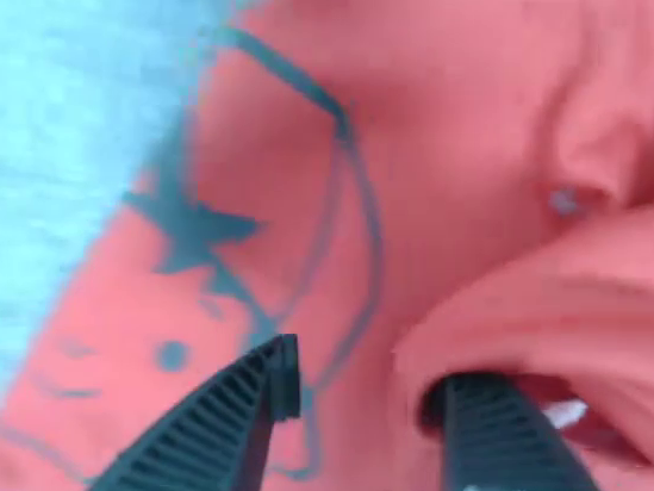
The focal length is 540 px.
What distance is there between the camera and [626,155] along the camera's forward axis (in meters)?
0.13

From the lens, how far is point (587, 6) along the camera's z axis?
13.6 cm

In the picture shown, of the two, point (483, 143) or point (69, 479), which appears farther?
point (69, 479)

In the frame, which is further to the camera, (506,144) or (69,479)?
(69,479)

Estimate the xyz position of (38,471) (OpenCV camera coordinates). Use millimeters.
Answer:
(-88, 69, 162)

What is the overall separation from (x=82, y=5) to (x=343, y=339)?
11.2cm

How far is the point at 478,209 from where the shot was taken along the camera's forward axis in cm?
13.8

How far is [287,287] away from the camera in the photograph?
143 mm

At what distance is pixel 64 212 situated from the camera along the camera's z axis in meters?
0.15

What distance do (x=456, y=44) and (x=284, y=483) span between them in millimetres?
125

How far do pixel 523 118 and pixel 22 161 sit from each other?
0.441ft

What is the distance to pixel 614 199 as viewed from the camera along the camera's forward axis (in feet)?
0.43

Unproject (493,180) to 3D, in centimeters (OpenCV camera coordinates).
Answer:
(4.2, -1.6, 13.6)

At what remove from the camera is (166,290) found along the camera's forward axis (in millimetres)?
149

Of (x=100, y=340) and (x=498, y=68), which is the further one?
(x=100, y=340)

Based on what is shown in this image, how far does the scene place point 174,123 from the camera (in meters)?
0.15

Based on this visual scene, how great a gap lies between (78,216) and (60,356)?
4.2cm

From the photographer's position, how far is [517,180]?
0.14 meters

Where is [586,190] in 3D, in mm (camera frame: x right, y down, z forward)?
(64, -14, 132)

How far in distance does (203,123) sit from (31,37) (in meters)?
0.05

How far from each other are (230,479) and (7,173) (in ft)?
0.38
